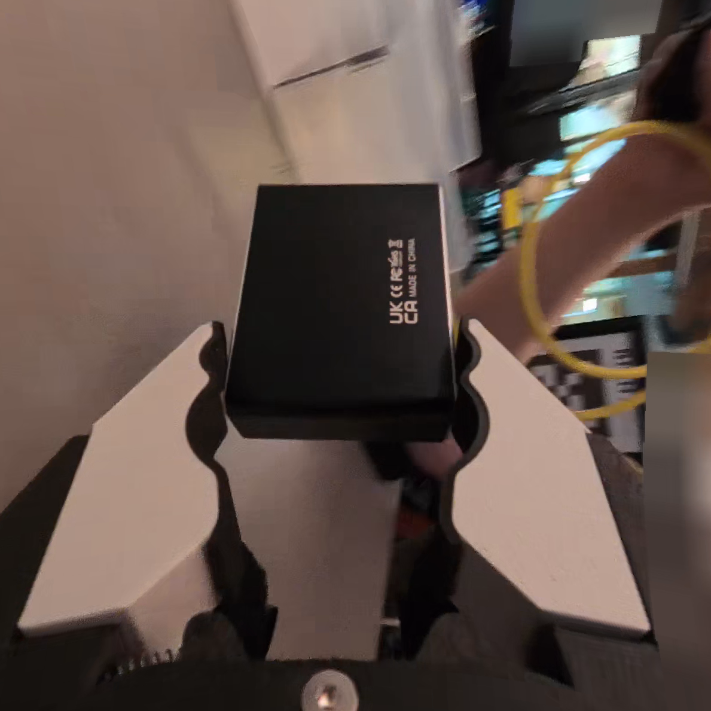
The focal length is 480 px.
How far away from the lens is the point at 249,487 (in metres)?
0.24

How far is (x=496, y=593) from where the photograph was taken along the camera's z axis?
66mm

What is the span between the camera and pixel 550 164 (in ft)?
16.44

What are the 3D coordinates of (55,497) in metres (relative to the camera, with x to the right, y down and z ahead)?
(-0.049, 0.023, 0.077)

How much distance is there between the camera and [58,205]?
0.16m

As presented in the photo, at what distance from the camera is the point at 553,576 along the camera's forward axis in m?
0.07

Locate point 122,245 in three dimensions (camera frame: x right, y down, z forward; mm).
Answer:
(-88, -40, 180)

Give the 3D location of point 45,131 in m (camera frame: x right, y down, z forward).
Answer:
(-0.100, -0.071, 0.154)

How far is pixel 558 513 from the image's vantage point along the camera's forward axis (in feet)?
0.24

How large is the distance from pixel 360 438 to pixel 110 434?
0.219 feet

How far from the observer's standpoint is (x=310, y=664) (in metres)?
0.05

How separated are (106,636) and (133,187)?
17.2cm

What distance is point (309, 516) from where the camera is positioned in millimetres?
303

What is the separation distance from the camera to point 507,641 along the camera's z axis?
6.6 cm

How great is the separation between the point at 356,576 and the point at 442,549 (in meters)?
0.33

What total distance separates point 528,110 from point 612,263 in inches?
67.59

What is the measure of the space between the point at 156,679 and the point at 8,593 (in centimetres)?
2.8
